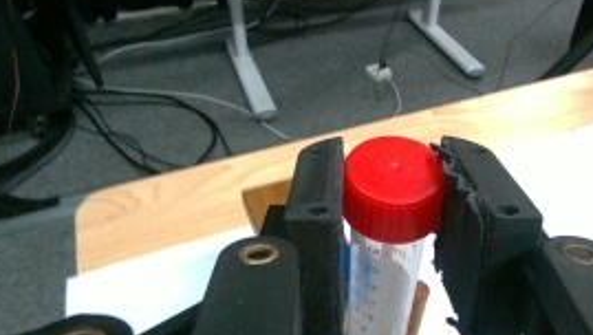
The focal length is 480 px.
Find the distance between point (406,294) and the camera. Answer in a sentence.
I'd say 11.0 cm.
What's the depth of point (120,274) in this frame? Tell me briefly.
About 30.2 cm.
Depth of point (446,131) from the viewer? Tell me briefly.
Estimated at 42.5 cm.
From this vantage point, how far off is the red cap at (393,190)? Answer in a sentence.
It's roughly 9.1 cm from the lens.
